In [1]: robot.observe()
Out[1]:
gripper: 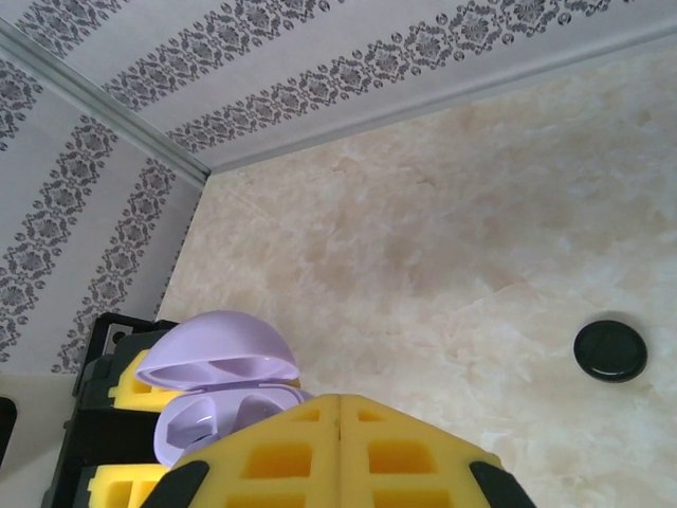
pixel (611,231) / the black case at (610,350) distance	11.6 centimeters
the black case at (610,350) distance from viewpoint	32.0 centimeters
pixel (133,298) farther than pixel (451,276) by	35.0 centimeters
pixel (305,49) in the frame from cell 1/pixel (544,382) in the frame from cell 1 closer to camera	pixel (544,382) in the frame from cell 1
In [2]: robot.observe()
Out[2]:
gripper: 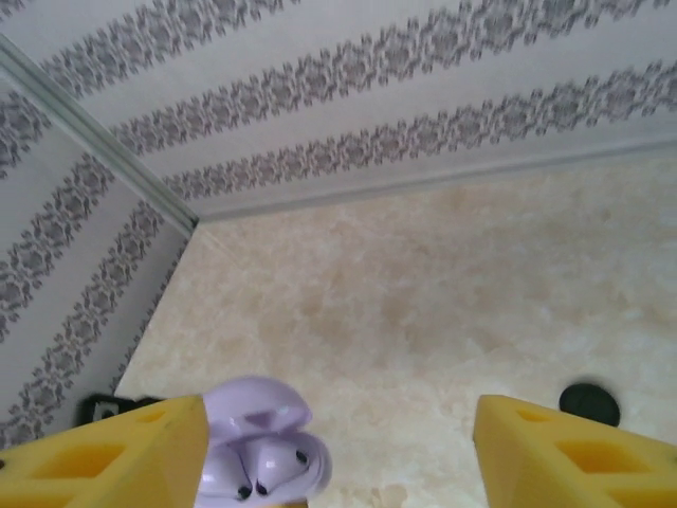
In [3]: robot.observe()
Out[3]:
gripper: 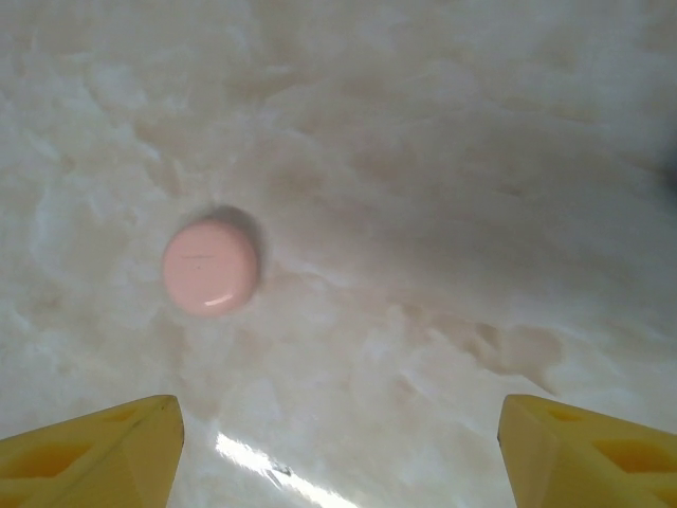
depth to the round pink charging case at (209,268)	20.3 centimeters
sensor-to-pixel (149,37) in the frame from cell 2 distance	57.9 centimeters
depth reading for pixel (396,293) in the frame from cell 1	48.0 centimeters
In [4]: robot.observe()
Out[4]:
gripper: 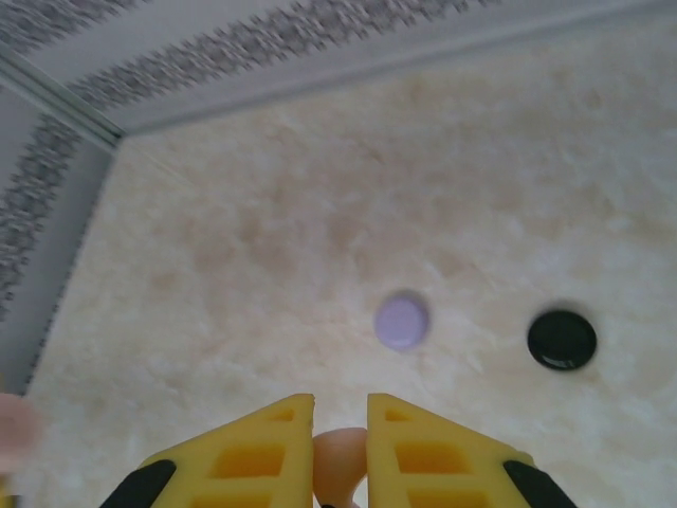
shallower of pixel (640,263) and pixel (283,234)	pixel (640,263)
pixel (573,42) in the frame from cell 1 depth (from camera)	47.1 centimeters
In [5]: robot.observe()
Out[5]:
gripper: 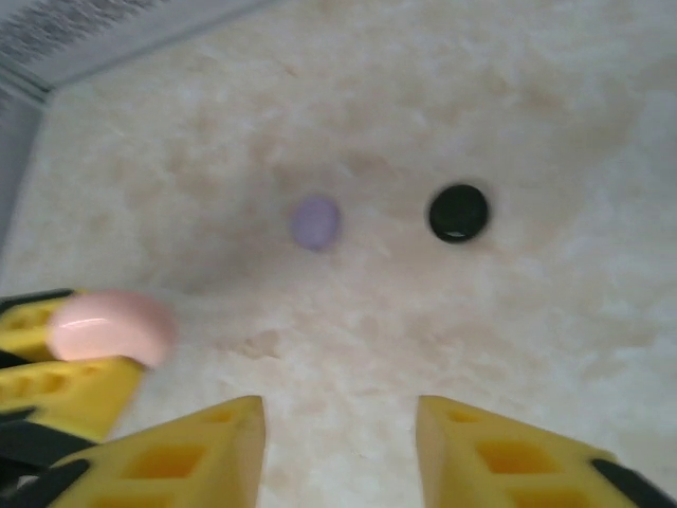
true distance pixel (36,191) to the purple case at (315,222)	54.5 centimeters
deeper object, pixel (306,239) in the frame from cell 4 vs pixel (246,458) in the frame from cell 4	pixel (306,239) in the frame from cell 4
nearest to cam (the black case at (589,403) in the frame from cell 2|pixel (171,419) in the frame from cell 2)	pixel (171,419) in the frame from cell 2
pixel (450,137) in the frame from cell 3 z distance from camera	20.9 centimeters
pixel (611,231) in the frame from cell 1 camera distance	37.4 centimeters
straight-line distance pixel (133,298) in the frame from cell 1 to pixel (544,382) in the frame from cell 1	72.5 centimeters
